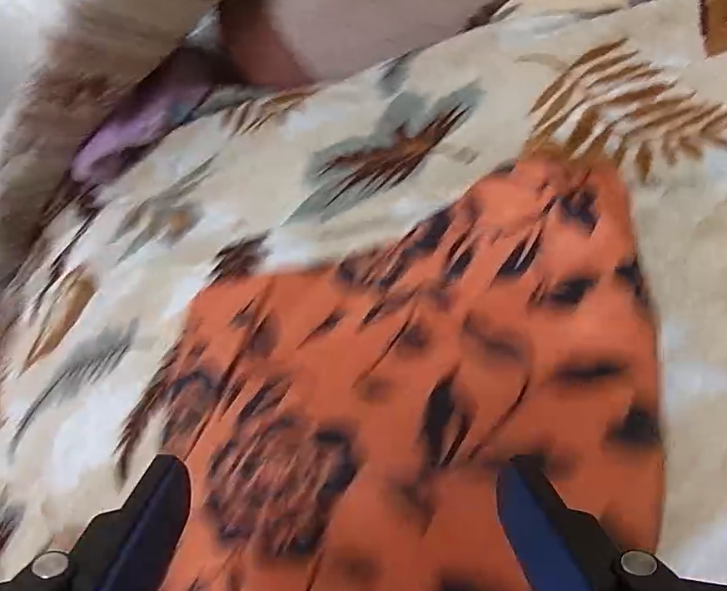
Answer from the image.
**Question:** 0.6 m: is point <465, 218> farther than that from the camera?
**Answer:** no

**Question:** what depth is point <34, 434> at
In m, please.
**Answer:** 0.419 m

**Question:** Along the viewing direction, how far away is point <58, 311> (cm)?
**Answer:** 52.5 cm

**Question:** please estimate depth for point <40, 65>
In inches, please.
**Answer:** 15.5 in

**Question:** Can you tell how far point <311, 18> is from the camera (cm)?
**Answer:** 46.1 cm

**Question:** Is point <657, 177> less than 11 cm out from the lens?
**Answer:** no

